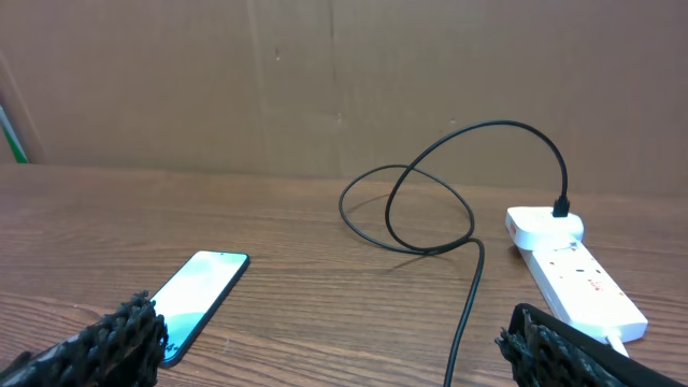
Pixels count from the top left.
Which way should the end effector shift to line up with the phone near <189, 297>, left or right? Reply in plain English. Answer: Relative to the end effector, the phone near <189, 297> falls on the left.
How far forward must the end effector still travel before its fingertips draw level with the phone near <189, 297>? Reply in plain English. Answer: Ignoring sideways offset, the phone near <189, 297> is ahead of the fingertips along the gripper's pointing direction by 0.215 m.
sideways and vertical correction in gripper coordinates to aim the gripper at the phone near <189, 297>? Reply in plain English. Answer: To center the phone near <189, 297> on the tool axis, the gripper moves 0.161 m left and 0.183 m down.
